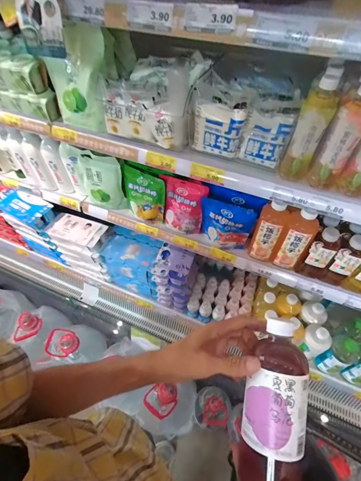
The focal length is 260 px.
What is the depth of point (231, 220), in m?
0.786
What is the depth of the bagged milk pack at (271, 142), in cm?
58.6
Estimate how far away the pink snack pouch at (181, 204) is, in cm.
84.4
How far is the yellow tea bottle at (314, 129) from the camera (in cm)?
53.5
